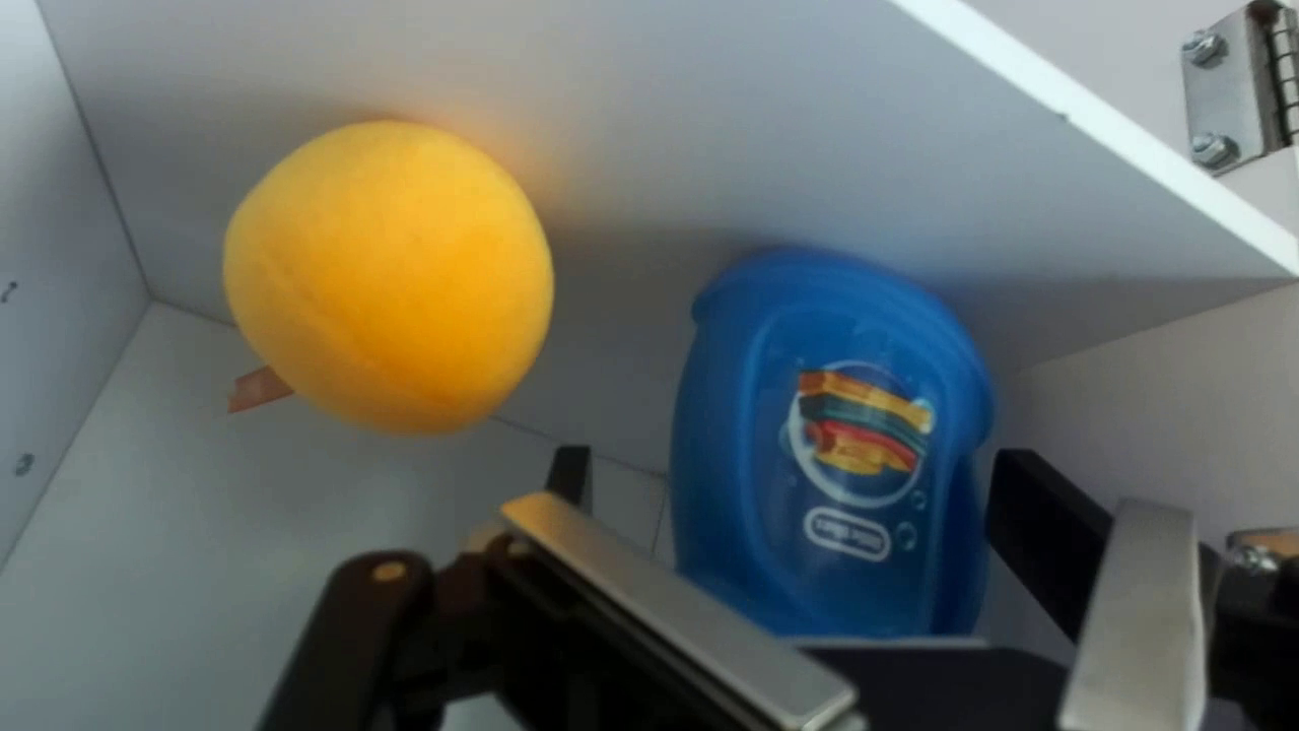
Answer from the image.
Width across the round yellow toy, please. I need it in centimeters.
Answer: The span of the round yellow toy from edge to edge is 6.3 centimetres.
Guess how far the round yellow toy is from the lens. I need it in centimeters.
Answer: From the viewpoint of this photo, the round yellow toy is 13.5 centimetres away.
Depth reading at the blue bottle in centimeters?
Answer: The blue bottle has a depth from the camera of 14.6 centimetres.
